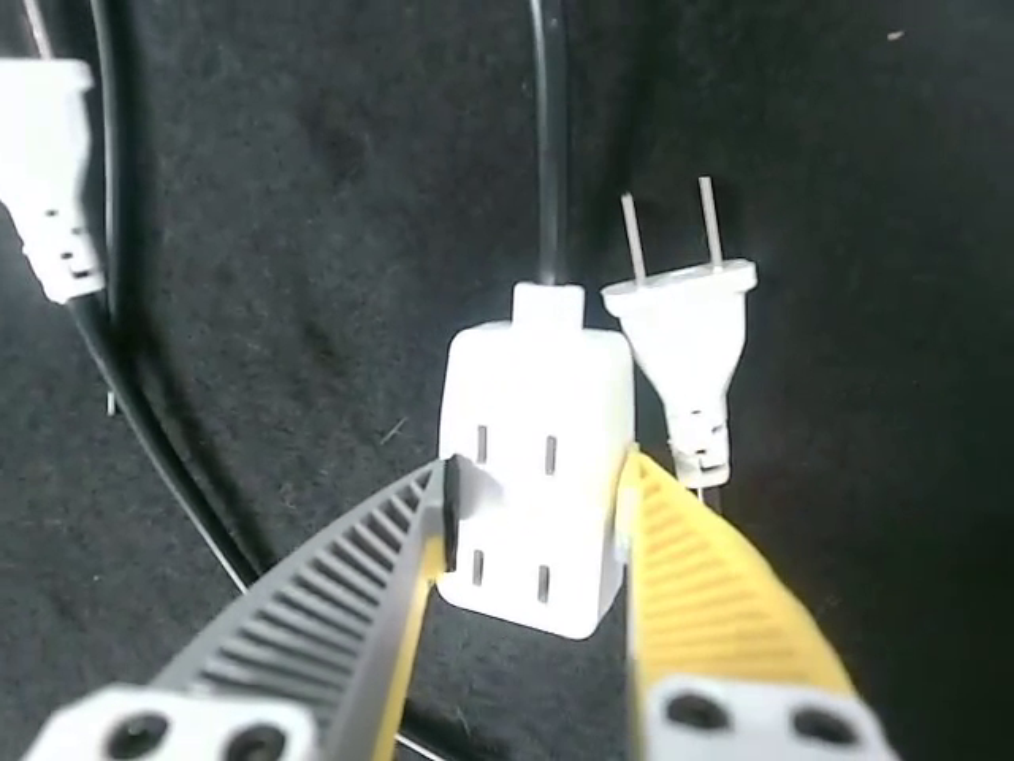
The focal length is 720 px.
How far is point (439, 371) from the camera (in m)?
0.13
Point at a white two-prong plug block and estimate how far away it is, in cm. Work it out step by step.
Pixel: (536, 411)
Endpoints: (523, 623), (547, 286)
Span in the image = sqrt((547 - 523)^2 + (623 - 286)^2) = 338 px
Physical span: about 5.5 cm
Depth = focal length * physical span / span in the image = 720 * 5.5 / 338 = 11.7 cm
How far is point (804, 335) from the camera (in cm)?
12.7
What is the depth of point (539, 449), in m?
0.11
